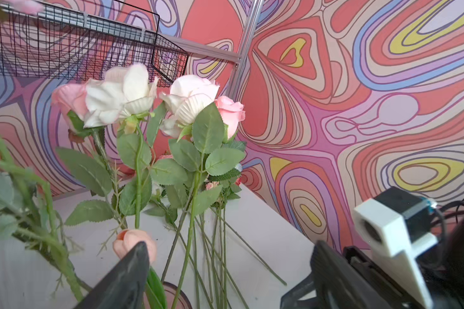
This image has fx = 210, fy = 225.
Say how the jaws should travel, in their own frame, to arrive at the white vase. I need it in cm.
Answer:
Left 33.5 cm; down 25.5 cm; forward 14.9 cm
